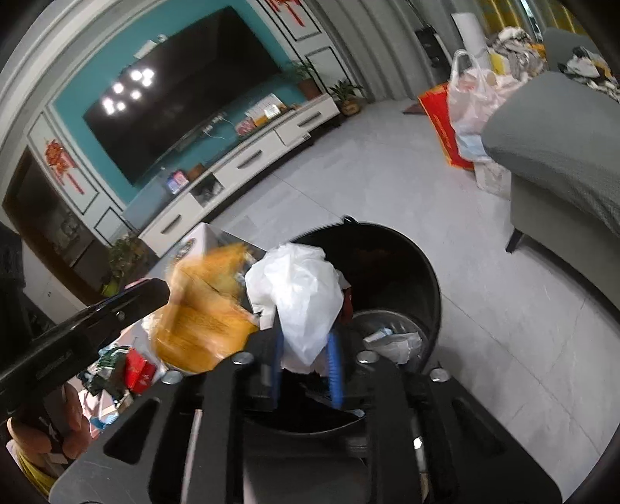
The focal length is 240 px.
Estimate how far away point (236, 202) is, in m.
1.800
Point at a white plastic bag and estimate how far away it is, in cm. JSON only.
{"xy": [293, 278], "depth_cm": 11.5}
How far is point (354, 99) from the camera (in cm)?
197.0
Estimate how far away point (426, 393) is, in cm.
6.4
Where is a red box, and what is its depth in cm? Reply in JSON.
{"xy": [138, 370], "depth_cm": 24.3}
